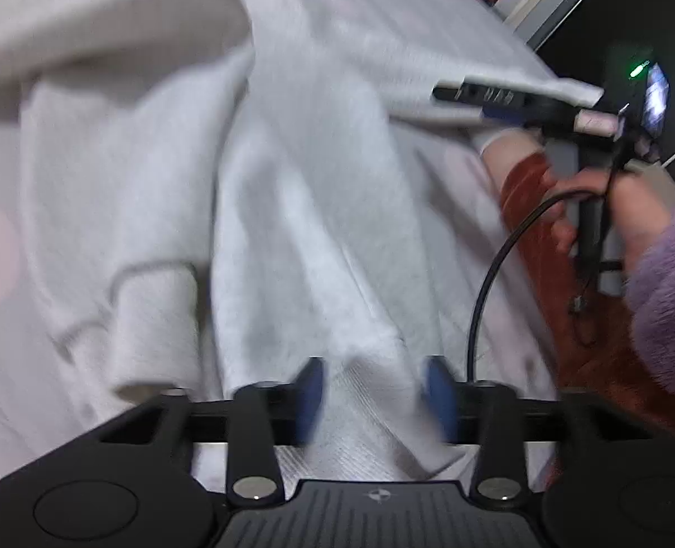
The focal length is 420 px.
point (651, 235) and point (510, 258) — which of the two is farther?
point (510, 258)

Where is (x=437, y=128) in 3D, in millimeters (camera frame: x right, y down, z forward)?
(93, -139, 369)

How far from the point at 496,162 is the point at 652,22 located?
170.5 cm

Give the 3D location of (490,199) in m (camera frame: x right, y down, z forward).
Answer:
(0.137, -0.067, 0.352)

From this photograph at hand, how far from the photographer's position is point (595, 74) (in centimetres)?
144.8

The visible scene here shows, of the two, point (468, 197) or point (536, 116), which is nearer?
point (536, 116)

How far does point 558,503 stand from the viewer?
50 mm

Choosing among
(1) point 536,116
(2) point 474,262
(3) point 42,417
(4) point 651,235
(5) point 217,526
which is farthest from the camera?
(2) point 474,262

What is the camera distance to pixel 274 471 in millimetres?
67

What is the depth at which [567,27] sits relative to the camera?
1.477m

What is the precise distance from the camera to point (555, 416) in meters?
0.082

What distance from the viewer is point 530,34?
1.614 m

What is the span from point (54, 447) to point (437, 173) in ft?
1.067

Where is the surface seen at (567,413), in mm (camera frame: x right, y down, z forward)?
(51, 32, 79)

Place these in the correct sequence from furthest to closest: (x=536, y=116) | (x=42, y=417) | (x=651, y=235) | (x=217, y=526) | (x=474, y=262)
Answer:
1. (x=474, y=262)
2. (x=536, y=116)
3. (x=651, y=235)
4. (x=42, y=417)
5. (x=217, y=526)

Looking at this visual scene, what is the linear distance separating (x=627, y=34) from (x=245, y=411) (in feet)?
6.647

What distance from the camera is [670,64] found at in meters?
1.128

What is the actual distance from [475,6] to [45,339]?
3.639ft

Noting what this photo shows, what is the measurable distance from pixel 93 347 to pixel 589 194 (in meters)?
0.278

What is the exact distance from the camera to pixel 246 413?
87 millimetres

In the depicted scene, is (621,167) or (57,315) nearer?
(57,315)

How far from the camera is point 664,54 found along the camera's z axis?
113.5 centimetres

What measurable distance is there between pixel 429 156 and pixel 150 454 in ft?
1.061
